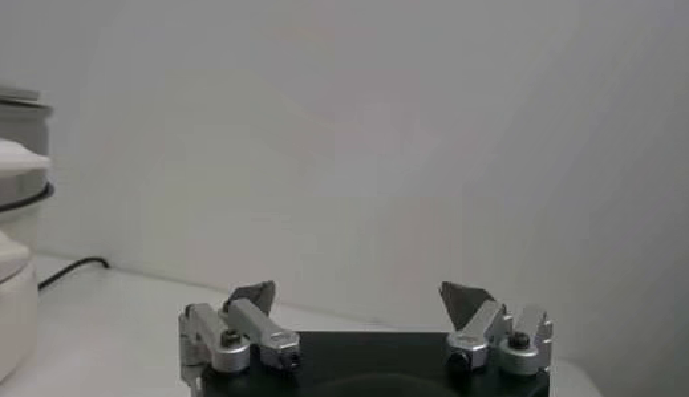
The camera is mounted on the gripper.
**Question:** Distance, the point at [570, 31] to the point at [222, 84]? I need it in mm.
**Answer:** 409 mm.

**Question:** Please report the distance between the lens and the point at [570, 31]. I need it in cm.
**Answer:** 47.1 cm.

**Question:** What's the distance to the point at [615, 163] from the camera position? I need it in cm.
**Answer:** 47.7 cm.

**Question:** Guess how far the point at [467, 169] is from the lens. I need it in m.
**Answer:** 0.508 m.

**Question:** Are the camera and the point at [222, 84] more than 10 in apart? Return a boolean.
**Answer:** True

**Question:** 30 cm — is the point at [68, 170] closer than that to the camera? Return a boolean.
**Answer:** False

